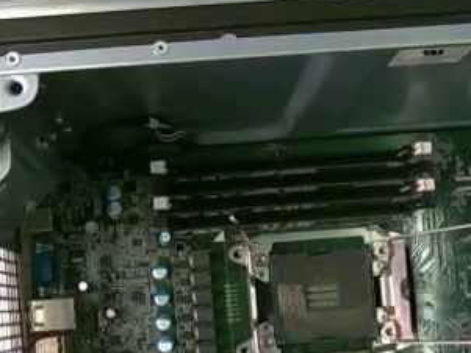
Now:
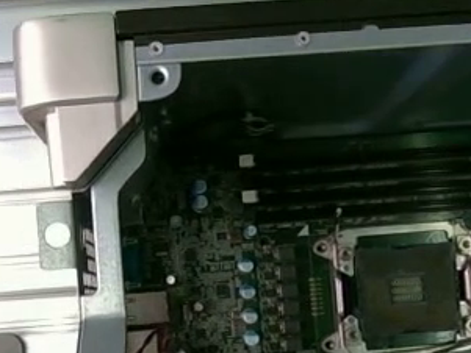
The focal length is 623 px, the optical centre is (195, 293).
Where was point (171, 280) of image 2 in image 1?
[83, 286]
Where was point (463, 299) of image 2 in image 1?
[380, 305]
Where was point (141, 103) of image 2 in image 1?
[0, 114]
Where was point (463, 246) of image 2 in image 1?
[379, 252]
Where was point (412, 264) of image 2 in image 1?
[328, 270]
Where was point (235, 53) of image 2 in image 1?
[92, 63]
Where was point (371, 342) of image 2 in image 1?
[287, 349]
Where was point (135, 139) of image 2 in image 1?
[1, 149]
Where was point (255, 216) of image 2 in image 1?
[168, 222]
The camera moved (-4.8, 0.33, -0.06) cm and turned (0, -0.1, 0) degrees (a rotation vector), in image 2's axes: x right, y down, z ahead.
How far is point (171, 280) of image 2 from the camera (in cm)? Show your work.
Same point in image 1: (83, 286)
Lens distortion: small
With the camera's turn undone = (83, 286) rotated by (0, 0.1, 0) degrees = (84, 286)
Disparity in x = 84 - 171 = -87 px
Pixels from centre = 84 - 195 = -111 px
Depth = (focal length * move right - pixels from centre * move ahead) / disparity = (623 * (-4.8) - (-111) * (-0.06)) / (-87) = (-2990.4 - 6.66) / (-87) = -2997.06 / (-87) = 34.4 cm
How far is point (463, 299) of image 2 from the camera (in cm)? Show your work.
Same point in image 1: (380, 305)
Lens distortion: small
With the camera's turn undone = (380, 305) rotated by (0, 0.1, 0) degrees = (381, 305)
Disparity in x = 381 - 463 = -82 px
Pixels from centre = 381 - 195 = 186 px
Depth = (focal length * move right - pixels from centre * move ahead) / disparity = (623 * (-4.8) - 186 * (-0.06)) / (-82) = (-2990.4 - (-11.16)) / (-82) = -2979.24 / (-82) = 36.3 cm
